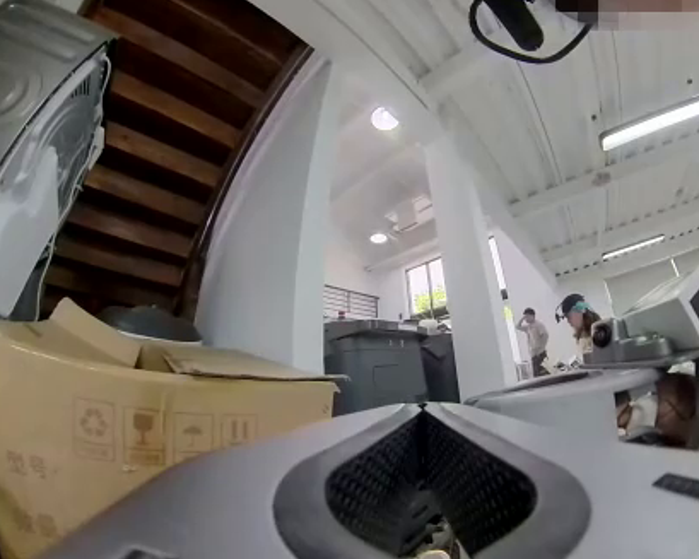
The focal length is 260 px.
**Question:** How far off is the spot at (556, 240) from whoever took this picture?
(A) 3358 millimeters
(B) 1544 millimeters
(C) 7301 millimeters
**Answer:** A

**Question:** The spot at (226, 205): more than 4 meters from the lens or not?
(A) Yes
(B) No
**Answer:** B

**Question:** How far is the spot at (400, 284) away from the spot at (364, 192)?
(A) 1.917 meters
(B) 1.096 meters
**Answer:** A

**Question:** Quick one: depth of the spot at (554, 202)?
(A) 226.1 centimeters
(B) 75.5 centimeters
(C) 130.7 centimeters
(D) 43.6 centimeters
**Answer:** A

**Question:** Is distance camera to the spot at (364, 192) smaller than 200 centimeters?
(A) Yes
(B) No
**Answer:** B

